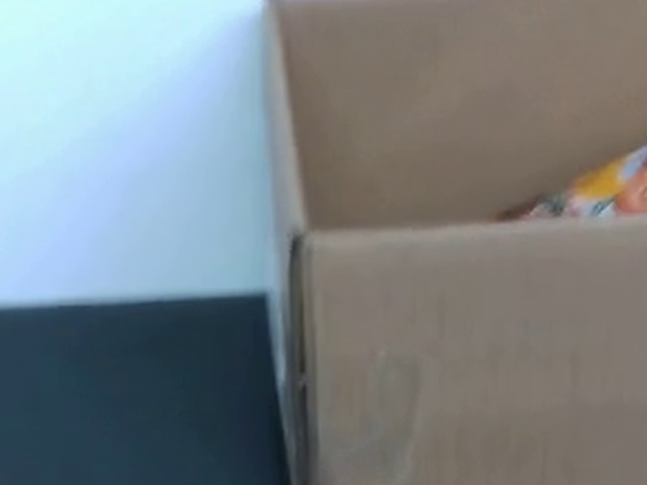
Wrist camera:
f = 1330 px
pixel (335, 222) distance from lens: 621 mm.
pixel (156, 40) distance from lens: 592 mm.
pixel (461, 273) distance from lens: 387 mm.
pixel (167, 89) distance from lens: 603 mm.
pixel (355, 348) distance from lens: 396 mm.
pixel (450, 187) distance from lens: 616 mm.
